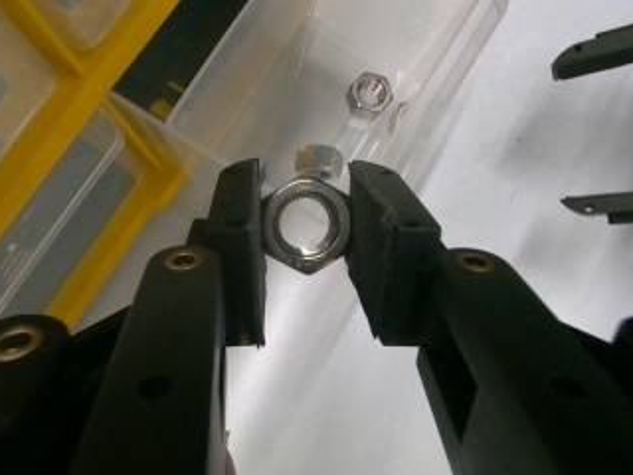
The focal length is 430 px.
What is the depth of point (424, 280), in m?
0.087
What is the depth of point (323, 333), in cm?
23.8
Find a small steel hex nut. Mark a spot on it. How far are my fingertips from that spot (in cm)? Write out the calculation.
Where the fingertips would meet: pixel (299, 219), depth ~ 10.8 cm
Small steel hex nut: pixel (368, 95), depth ~ 23.0 cm
Forward = object depth - fingertip depth = 23.0 - 10.8 = 12.2 cm
Right of the fingertips ~ 4.2 cm
Down from the fingertips ~ -7.2 cm
Total distance = sqrt(forward**2 + right**2 + down**2) = sqrt(12.2**2 + 4.2**2 + (-7.2)**2) = 14.8 cm
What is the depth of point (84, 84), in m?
0.125
